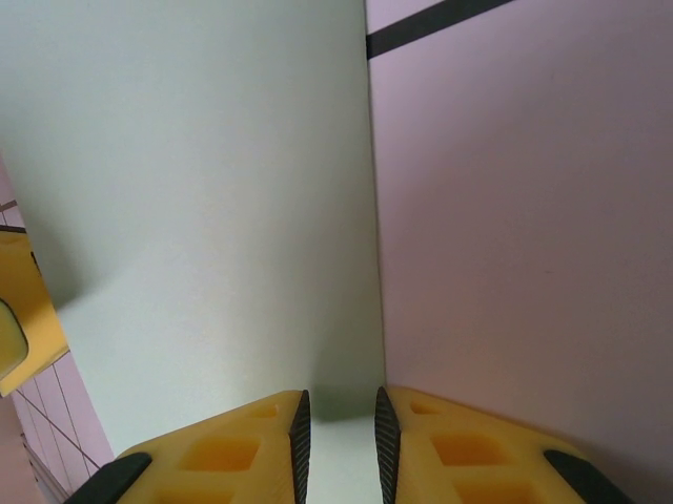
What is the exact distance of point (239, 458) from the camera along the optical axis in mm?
72

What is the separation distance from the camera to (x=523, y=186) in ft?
0.204

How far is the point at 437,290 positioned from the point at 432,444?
0.026m

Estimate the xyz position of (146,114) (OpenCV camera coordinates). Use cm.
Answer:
(-5.0, -3.7, 10.8)

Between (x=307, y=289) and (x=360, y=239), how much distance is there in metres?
0.020

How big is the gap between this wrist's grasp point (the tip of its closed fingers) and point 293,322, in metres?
0.024

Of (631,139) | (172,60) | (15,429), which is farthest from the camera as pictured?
(15,429)

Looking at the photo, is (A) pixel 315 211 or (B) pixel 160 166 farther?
(B) pixel 160 166

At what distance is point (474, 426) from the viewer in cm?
7.1

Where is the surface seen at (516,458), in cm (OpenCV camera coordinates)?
(2.7, 3.0, 6.2)

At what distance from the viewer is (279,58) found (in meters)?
0.083

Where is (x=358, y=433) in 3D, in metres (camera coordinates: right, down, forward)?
(0.005, 0.042, 0.099)

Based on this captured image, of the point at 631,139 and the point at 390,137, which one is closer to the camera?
the point at 631,139

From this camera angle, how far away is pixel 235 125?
95 mm

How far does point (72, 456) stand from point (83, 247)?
0.345m

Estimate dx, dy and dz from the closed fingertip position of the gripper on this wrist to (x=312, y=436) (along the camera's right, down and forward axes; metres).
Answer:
(-0.008, 0.013, 0.016)

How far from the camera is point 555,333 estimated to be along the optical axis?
6.5 centimetres

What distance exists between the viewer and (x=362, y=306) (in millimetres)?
89

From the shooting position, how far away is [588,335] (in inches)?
2.43

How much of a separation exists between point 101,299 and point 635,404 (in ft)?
0.445

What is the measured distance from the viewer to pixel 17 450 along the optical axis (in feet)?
1.919

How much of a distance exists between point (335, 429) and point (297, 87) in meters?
0.080

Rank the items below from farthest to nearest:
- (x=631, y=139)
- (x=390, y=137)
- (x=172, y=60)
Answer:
(x=172, y=60), (x=390, y=137), (x=631, y=139)

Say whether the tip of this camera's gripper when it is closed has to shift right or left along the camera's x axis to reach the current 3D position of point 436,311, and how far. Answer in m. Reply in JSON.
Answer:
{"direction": "right", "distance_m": 0.017}

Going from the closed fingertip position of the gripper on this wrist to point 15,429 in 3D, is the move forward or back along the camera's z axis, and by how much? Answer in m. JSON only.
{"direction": "forward", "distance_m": 0.485}

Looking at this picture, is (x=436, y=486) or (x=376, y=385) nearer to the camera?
(x=436, y=486)

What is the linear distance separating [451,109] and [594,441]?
0.057 meters
